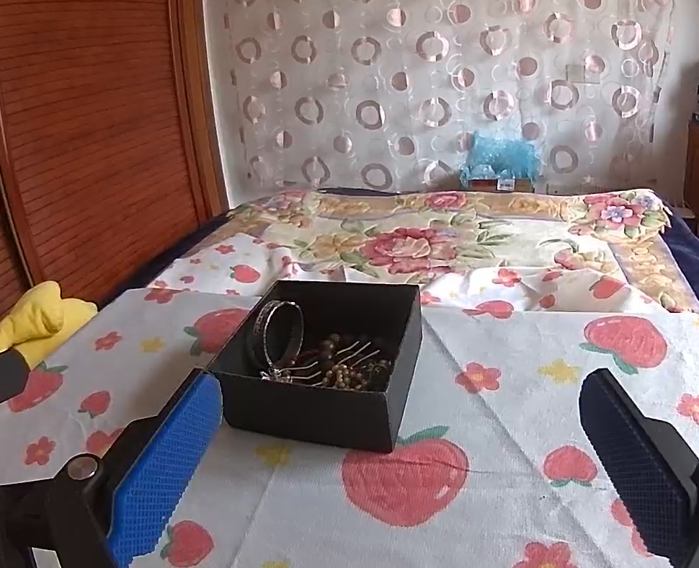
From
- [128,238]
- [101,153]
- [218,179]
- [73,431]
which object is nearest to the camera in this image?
[73,431]

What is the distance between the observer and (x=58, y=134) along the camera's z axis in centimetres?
85.0

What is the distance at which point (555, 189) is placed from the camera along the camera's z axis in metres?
1.95

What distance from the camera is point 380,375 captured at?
308 mm

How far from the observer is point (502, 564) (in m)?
0.19

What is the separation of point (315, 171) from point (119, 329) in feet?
6.40

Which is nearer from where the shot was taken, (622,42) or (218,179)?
(622,42)

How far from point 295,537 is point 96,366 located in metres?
0.29

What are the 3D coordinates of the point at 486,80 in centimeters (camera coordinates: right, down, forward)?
(62.6, -95.3, 185.4)

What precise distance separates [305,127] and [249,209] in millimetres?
917

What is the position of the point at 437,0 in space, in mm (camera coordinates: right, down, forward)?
(378, -1303, 1715)

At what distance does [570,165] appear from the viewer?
1884mm

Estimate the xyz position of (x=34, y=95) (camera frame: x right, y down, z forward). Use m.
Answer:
(-0.735, -0.401, 0.753)

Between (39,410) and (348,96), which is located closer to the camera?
(39,410)

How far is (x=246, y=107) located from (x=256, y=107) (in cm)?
5.9

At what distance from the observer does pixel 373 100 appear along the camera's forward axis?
2031mm

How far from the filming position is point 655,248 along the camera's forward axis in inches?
39.00

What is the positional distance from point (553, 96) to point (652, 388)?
1.93 meters

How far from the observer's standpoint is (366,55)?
193.3 cm

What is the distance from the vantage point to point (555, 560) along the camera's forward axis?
186 millimetres

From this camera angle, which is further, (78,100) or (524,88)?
(524,88)

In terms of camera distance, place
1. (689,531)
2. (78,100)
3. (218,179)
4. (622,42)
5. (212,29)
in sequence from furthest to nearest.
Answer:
(218,179)
(212,29)
(622,42)
(78,100)
(689,531)

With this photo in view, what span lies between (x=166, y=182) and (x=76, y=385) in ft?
3.40
